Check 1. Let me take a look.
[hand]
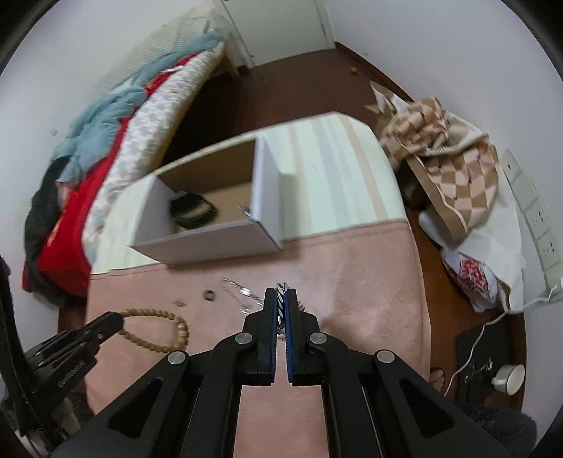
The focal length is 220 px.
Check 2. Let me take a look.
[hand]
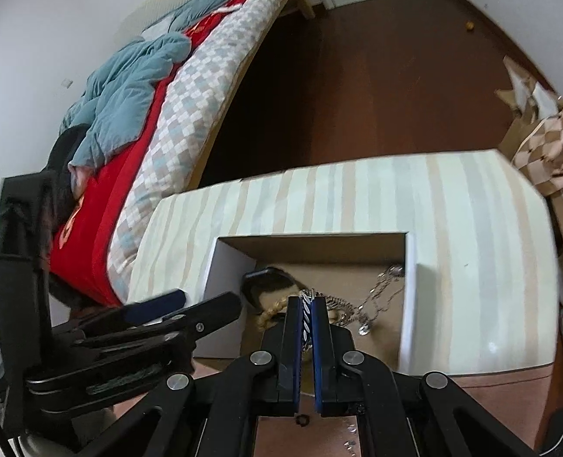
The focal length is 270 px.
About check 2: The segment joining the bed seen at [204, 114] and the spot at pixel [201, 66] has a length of 23.5cm.
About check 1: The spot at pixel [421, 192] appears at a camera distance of 54.6cm.
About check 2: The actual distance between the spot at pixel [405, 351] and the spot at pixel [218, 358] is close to 18.2cm.
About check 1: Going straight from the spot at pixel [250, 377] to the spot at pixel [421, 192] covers 68.2cm.
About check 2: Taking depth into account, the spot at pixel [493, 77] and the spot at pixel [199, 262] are 121.0cm apart.
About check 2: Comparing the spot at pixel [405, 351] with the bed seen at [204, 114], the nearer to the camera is the spot at pixel [405, 351].
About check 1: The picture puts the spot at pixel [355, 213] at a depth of 23.0cm.
